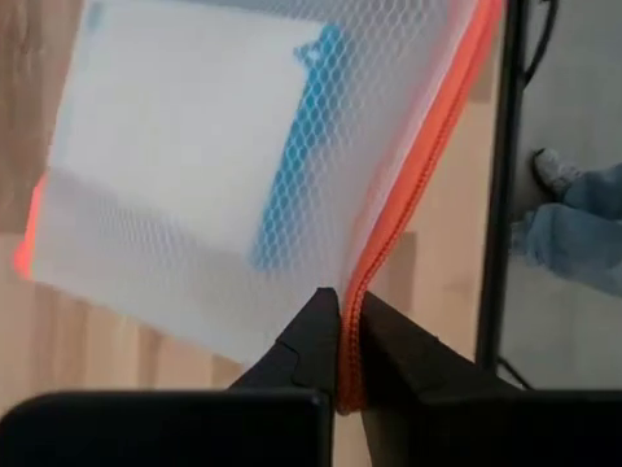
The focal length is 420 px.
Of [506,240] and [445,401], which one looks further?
[506,240]

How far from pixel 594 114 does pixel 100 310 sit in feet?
4.876

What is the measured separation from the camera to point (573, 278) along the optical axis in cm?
108.5

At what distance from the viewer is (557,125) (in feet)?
4.104

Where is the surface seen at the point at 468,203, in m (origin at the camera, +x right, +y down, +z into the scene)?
(0.108, -0.021, 0.289)

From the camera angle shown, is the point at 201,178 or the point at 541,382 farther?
the point at 541,382

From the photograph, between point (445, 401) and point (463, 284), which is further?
point (463, 284)

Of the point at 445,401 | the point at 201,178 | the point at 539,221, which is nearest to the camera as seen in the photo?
the point at 445,401

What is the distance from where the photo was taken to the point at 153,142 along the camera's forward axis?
23.0cm

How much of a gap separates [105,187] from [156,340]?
0.309 feet

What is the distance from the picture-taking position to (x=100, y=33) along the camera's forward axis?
23.1 cm

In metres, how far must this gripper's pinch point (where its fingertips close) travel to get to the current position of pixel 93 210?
0.184

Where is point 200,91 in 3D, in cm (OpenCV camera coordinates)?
(-6.0, -7.6, 22.5)

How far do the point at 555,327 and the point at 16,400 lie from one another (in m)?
1.441

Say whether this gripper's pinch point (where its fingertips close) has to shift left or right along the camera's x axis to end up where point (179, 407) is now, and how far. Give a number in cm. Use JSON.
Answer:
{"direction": "left", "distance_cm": 2.0}

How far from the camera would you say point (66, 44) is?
23.0 centimetres

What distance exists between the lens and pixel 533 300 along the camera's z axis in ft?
4.233

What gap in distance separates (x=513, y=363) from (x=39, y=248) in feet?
4.495

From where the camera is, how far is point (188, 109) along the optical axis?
22.6cm

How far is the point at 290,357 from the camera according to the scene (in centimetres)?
6.7

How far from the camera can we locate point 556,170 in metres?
1.254

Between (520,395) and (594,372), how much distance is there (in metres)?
1.655

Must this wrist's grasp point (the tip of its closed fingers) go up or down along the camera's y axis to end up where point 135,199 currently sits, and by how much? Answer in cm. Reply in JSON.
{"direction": "up", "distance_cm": 3.9}

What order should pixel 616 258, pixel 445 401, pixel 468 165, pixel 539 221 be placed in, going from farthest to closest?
pixel 539 221
pixel 616 258
pixel 468 165
pixel 445 401

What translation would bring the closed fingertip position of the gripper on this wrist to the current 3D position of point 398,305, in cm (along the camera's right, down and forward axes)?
(4.9, 2.8, 17.2)

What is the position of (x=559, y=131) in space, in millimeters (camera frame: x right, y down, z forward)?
(742, -304, 1254)

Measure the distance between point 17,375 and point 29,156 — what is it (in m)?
0.124
